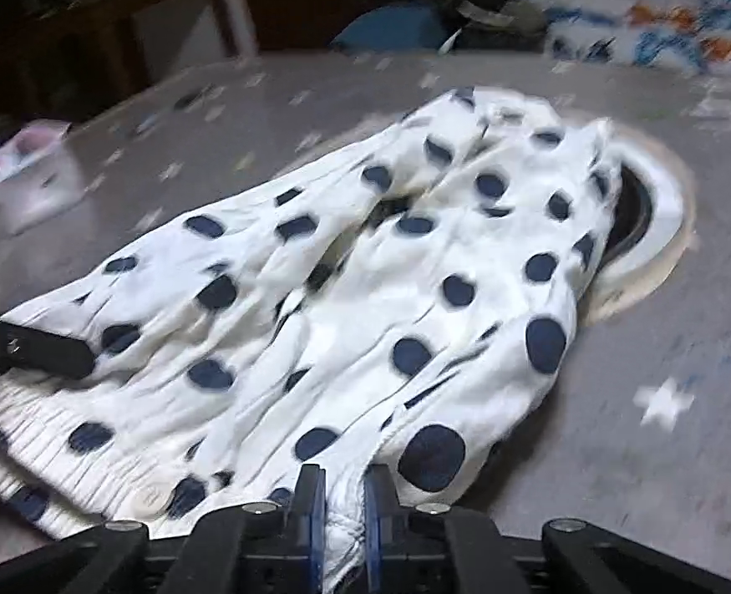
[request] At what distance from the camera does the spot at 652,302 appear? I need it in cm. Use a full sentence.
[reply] The camera is separated from the spot at 652,302 by 28.8 centimetres.
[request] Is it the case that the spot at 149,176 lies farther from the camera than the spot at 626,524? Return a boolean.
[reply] true
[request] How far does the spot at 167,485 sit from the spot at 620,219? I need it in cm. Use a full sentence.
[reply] The vector from the spot at 620,219 to the spot at 167,485 has a length of 30.0 centimetres.
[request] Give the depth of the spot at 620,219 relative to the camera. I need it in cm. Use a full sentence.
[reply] The picture puts the spot at 620,219 at a depth of 35.9 centimetres.
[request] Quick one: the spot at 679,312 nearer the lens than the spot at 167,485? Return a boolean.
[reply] false
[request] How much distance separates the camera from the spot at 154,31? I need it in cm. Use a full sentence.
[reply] From where the picture was taken, the spot at 154,31 is about 296.4 centimetres away.
